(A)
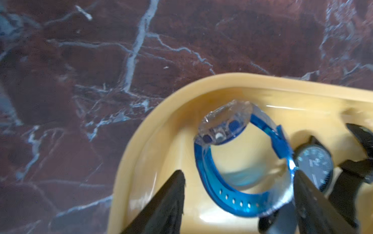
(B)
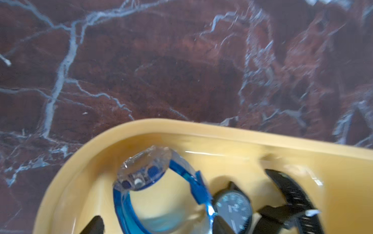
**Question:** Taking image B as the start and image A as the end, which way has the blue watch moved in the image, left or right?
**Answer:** right

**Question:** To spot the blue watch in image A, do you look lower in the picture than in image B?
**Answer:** no

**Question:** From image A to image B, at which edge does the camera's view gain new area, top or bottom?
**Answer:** top

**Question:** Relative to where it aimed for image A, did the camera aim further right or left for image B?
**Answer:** right

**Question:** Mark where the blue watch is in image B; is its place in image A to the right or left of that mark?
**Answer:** right

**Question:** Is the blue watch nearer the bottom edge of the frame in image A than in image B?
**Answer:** no

